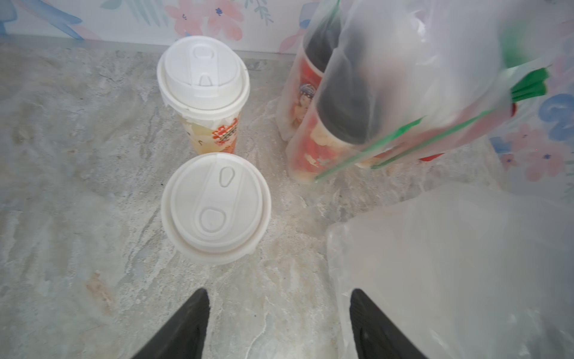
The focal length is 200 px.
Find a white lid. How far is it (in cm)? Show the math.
Pixel: (216, 199)
Edge pixels: (161, 208), (270, 208)
Size in pixels = 270 - 161 = 109 px
Real size ≈ 8.6 cm
Depth = focal length × real size / size in pixels = 200 × 8.6 / 109 = 15.8 cm
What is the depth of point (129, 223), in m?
0.29
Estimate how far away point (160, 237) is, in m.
0.30
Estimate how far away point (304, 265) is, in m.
0.34
